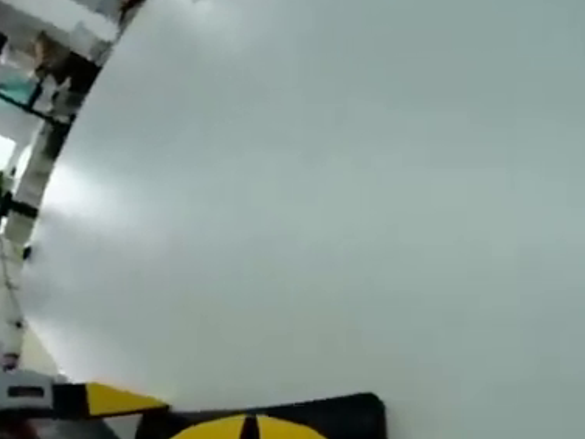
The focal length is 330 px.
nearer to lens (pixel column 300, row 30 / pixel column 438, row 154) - Pixel column 438, row 154.
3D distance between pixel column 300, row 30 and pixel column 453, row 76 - 5.4 inches.
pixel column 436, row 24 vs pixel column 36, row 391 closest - Pixel column 36, row 391.
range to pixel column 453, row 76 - 5.6 inches.
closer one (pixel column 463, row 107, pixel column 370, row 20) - Pixel column 463, row 107.
